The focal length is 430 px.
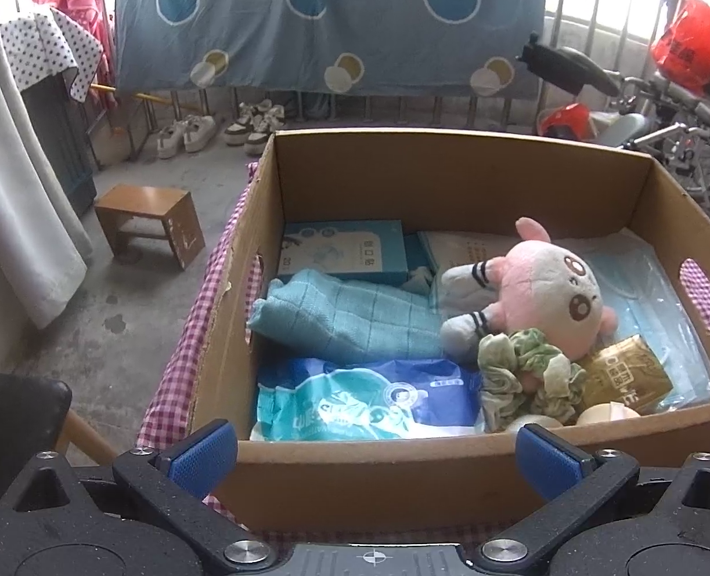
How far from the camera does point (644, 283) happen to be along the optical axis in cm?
34.0

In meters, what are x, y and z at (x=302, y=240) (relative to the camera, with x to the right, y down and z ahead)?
(-0.047, -0.042, 0.382)

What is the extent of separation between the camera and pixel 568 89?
1090 millimetres

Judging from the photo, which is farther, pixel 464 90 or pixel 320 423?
pixel 464 90

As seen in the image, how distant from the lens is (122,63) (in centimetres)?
150.6

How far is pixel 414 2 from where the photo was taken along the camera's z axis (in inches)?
52.12

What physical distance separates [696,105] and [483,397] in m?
1.196

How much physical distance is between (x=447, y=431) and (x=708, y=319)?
25.5 centimetres

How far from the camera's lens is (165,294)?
1038 mm

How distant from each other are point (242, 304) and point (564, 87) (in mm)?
1241

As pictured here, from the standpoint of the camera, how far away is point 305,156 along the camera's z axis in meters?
0.357

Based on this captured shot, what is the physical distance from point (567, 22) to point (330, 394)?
172.8 centimetres

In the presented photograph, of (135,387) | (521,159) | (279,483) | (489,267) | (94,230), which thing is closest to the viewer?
(279,483)

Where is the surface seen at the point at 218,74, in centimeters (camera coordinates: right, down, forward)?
(-55.9, -87.6, 156.6)

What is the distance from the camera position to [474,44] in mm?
1407

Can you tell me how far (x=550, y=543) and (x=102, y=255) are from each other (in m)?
1.375

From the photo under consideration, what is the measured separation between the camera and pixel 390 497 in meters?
0.178

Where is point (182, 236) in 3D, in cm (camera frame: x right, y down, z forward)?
(-44.6, -13.9, 106.5)

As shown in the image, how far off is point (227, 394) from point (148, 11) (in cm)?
182.6

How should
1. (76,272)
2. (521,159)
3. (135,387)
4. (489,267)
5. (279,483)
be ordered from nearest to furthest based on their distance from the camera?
1. (279,483)
2. (489,267)
3. (521,159)
4. (135,387)
5. (76,272)

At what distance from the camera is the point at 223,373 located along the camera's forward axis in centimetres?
20.7

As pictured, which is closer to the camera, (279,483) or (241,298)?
(279,483)

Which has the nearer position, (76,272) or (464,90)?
(76,272)
